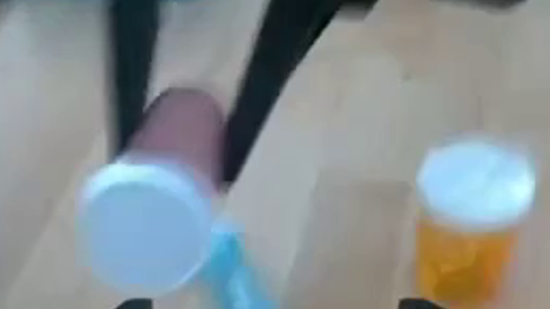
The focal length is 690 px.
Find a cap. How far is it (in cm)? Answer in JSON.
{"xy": [148, 205], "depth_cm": 13.1}
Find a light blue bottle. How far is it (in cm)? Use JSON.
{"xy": [246, 305], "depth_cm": 30.9}
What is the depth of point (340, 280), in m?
0.332
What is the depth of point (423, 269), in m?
0.317
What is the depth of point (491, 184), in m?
0.274
